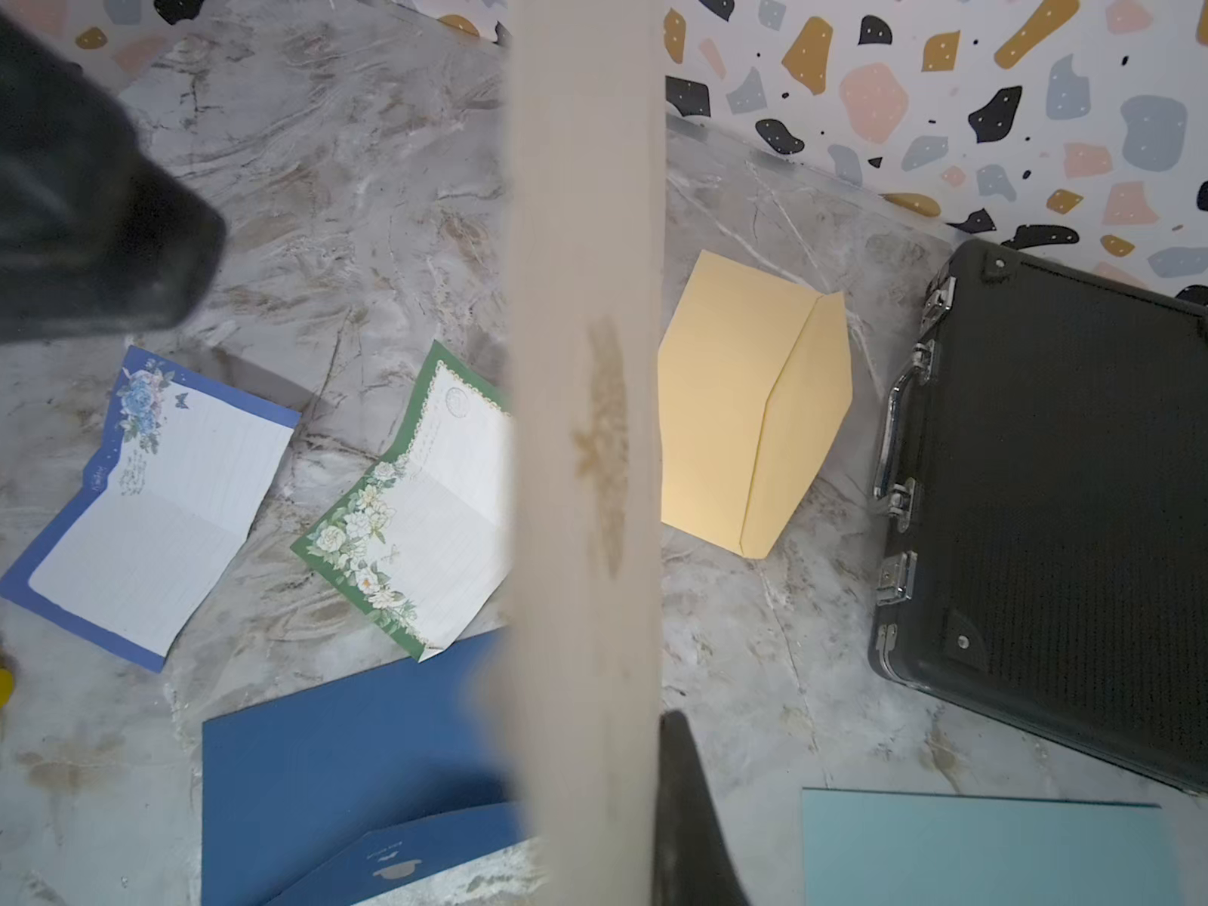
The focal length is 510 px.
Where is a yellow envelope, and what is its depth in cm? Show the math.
Position in the image: (753, 347)
Edge pixels: (690, 533), (792, 283)
Span in pixels = √((792 − 690)² + (533 − 283)²) = 270 px
True span ≈ 21.5 cm
Depth = focal length × true span ÷ span in pixels = 510 × 21.5 ÷ 270 = 40.6 cm
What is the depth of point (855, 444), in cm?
38.1
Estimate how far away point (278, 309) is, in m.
0.400
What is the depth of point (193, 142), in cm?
45.4
